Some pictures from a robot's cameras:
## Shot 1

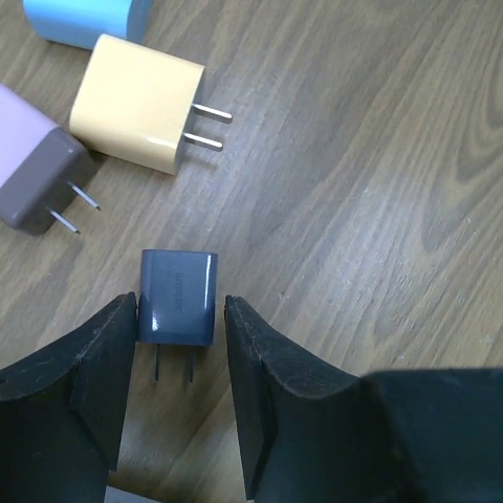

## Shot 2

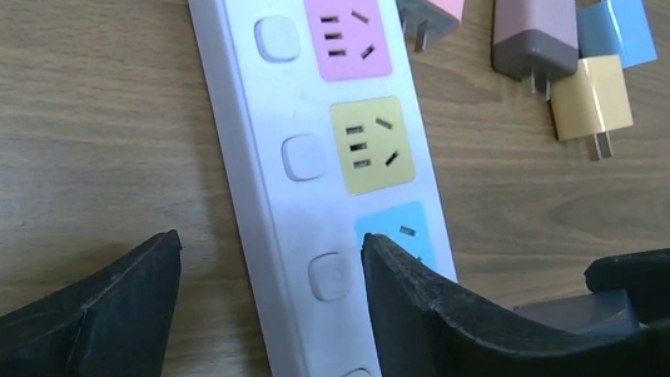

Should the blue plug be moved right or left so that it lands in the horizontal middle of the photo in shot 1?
Right
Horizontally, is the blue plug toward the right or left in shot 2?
Right
